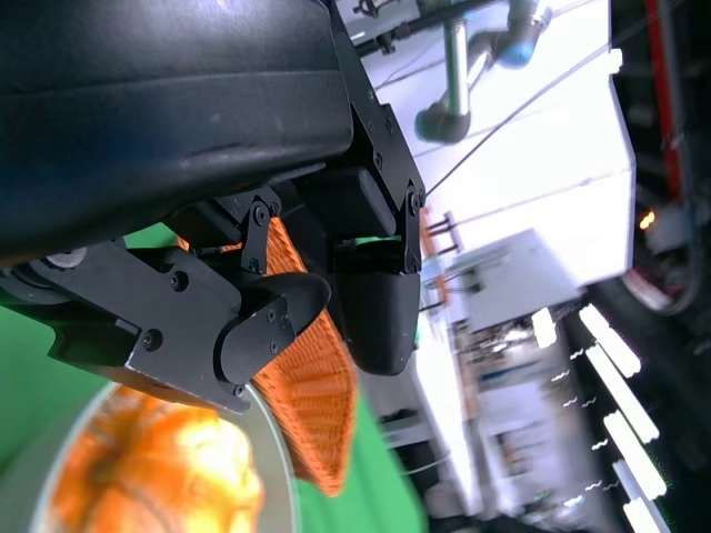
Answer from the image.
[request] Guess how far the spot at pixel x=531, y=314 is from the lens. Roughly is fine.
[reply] About 1.4 m from the camera.
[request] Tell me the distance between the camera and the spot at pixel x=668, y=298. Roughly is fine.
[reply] 5.5 m from the camera.
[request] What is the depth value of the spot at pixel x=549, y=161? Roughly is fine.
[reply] Around 2.1 m.
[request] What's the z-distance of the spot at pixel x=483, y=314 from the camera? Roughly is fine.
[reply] Approximately 1.5 m.
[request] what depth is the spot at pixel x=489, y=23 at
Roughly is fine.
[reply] Maybe 1.6 m.
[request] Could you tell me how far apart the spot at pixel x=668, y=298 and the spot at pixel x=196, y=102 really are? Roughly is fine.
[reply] Looks like 6.7 m.
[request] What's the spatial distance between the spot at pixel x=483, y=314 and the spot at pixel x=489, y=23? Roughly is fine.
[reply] About 1.1 m apart.
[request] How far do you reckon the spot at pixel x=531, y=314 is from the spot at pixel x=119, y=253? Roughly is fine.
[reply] It's about 1.4 m.
